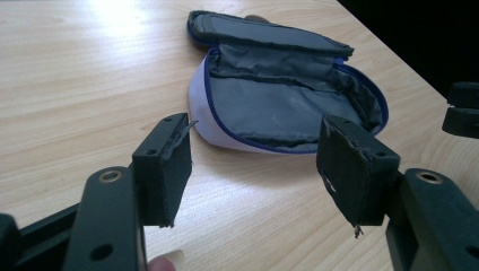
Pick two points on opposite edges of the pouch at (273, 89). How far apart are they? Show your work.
Real size ≈ 21.8 cm
Edge pixels: (194, 75), (386, 109)
Size in the image = √((386 − 194)² + (109 − 75)²) = 195 px
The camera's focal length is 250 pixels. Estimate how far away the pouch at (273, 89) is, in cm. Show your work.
Distance = focal length × real size / size in the image = 250 × 21.8 / 195 = 27.9 cm
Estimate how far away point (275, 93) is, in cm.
29.8
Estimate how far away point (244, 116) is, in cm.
26.0
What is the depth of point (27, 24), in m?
0.26
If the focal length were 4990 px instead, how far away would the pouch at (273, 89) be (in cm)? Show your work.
Distance = focal length × real size / size in the image = 4990 × 21.8 / 195 = 557.9 cm
